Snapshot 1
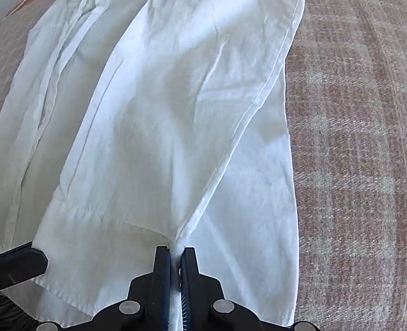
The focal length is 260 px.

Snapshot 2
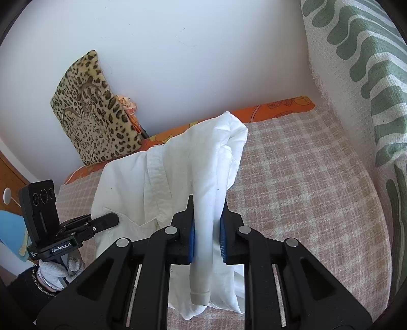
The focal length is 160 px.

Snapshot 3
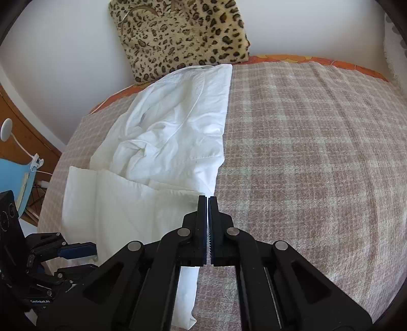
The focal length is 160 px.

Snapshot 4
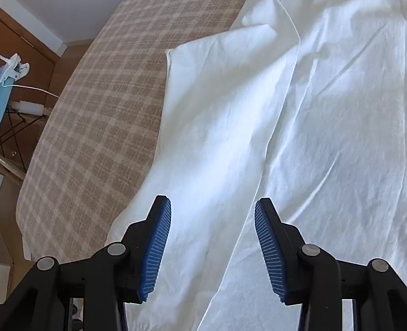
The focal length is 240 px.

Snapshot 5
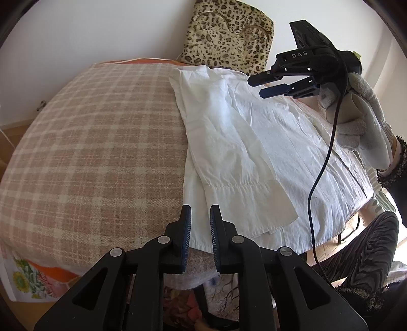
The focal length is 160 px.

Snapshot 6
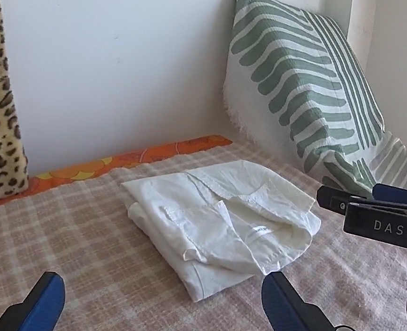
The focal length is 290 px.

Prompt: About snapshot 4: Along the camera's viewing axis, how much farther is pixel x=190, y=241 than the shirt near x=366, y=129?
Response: Relative to the shirt near x=366, y=129, pixel x=190, y=241 is further back by 0.044 metres.

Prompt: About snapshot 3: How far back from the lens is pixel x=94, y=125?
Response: Pixel x=94, y=125 sits 0.415 metres from the camera.

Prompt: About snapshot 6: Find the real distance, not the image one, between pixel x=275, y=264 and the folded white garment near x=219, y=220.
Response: From pixel x=275, y=264 to the folded white garment near x=219, y=220 it is 0.084 metres.

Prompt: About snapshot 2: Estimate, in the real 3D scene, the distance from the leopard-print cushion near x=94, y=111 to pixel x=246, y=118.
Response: The real-world distance between the leopard-print cushion near x=94, y=111 and pixel x=246, y=118 is approximately 0.441 metres.

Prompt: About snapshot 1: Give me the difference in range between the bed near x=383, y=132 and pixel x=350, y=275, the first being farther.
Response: Behind pixel x=350, y=275, at a greater camera distance, sits the bed near x=383, y=132, by 0.023 metres.

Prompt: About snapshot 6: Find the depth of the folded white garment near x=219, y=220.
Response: Relative to the camera, the folded white garment near x=219, y=220 sits at a depth of 0.337 metres.

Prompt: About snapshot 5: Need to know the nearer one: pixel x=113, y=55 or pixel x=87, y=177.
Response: Between pixel x=113, y=55 and pixel x=87, y=177, the lens is nearest to pixel x=87, y=177.

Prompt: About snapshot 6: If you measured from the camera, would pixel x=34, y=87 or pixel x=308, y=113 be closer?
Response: Weighing pixel x=34, y=87 against pixel x=308, y=113 for camera distance, the nearer is pixel x=34, y=87.

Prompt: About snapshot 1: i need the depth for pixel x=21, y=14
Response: Measured from the camera, pixel x=21, y=14 is 0.459 metres away.

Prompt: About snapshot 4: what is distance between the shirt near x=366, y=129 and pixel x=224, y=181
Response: The segment joining the shirt near x=366, y=129 and pixel x=224, y=181 has a length of 0.116 metres.

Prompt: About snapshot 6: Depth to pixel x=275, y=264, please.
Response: Pixel x=275, y=264 appears at a camera distance of 0.300 metres.

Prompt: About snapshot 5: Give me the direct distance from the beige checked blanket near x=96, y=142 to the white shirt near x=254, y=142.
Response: Taking depth into account, the beige checked blanket near x=96, y=142 and the white shirt near x=254, y=142 are 0.234 metres apart.

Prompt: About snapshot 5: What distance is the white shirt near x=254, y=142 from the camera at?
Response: The depth of the white shirt near x=254, y=142 is 0.234 metres.

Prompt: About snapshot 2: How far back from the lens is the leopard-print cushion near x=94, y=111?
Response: The estimated depth of the leopard-print cushion near x=94, y=111 from the camera is 0.379 metres.

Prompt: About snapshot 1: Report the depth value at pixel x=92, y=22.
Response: The estimated depth of pixel x=92, y=22 from the camera is 0.253 metres.

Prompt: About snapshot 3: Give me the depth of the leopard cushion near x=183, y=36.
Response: The estimated depth of the leopard cushion near x=183, y=36 from the camera is 0.310 metres.

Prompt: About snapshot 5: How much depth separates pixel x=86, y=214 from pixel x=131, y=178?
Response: The depth gap between pixel x=86, y=214 and the farther pixel x=131, y=178 is 0.039 metres.

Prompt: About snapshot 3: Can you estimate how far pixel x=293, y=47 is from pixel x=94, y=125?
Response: Pixel x=293, y=47 lies at a distance from pixel x=94, y=125 of about 0.660 metres.

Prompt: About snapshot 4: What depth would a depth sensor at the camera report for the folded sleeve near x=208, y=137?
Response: The estimated depth of the folded sleeve near x=208, y=137 from the camera is 0.204 metres.

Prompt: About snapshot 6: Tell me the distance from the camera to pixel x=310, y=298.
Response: In camera coordinates, pixel x=310, y=298 has a depth of 0.263 metres.

